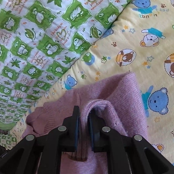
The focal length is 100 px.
Checking the surface at (45, 44) against the surface at (98, 0), the farther from the camera turns out to be the surface at (45, 44).
In camera coordinates, the surface at (54, 83) has a depth of 10.2 in.
Measured from the camera, the closer of the surface at (122, 130) and the surface at (0, 33) is the surface at (122, 130).
Of the surface at (15, 29) and the surface at (113, 112), the shallower in depth is the surface at (113, 112).
The direct distance between the surface at (45, 44) and the surface at (113, 112) works out to 6.0 in.
Between the surface at (0, 33) and the surface at (122, 130), the distance is 9.2 in.
